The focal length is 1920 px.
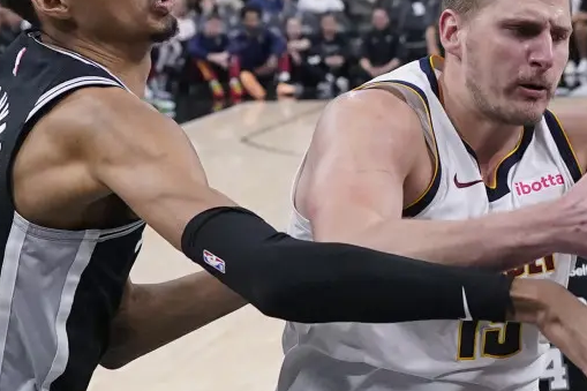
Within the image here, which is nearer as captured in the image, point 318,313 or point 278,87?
point 318,313

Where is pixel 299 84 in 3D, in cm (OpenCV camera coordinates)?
(7, -130, 2257)

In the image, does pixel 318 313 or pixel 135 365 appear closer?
pixel 318 313

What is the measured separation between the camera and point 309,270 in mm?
2732

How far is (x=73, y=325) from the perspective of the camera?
3.18 meters

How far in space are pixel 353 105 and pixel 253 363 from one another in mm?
6035

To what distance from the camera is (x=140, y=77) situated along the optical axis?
11.0 feet

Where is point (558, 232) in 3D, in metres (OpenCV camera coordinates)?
(0.38, 0.05, 2.73)

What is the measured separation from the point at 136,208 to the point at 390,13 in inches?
766

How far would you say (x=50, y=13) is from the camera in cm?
327

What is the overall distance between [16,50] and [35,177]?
1.05 ft

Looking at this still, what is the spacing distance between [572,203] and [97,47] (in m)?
0.95

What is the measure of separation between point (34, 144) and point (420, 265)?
0.71 meters

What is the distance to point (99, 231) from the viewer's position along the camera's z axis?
123 inches

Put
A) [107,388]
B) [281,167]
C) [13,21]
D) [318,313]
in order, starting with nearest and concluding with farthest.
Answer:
[318,313] → [107,388] → [281,167] → [13,21]

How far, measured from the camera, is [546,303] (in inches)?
107

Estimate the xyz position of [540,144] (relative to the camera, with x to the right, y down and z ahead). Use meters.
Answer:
(0.45, -0.09, 3.49)

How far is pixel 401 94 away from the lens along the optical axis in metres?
3.43

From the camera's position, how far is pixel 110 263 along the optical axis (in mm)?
3171

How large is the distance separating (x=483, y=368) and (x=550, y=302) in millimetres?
539

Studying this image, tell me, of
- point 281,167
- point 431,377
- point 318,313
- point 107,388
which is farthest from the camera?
point 281,167

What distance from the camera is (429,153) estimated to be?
11.0 ft

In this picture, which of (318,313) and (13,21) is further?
(13,21)
